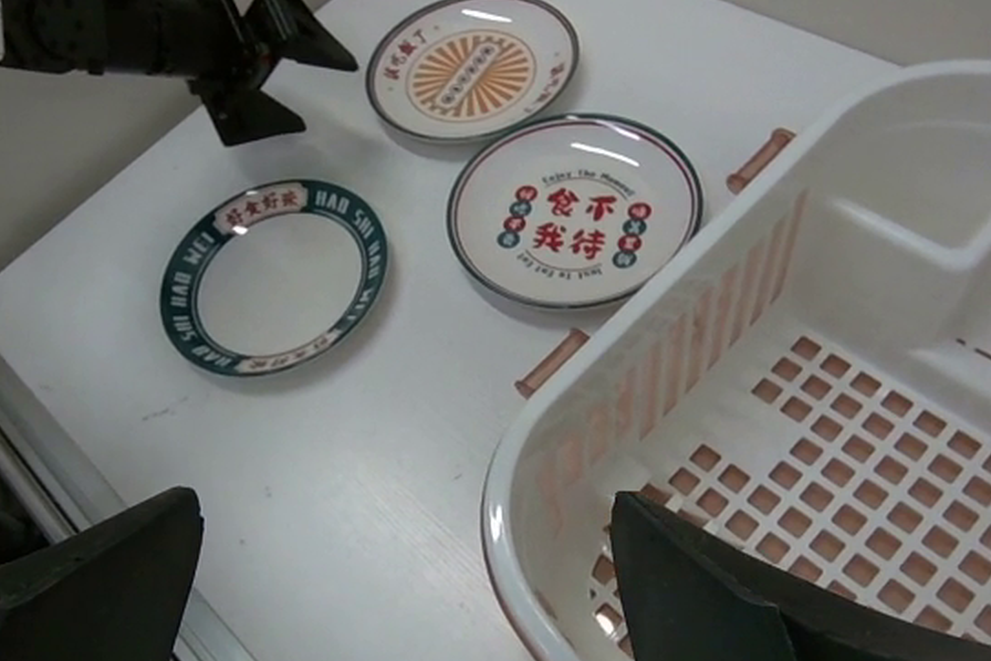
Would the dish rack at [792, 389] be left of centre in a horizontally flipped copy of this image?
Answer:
Yes.
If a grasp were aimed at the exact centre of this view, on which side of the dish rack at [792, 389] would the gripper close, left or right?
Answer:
Left.
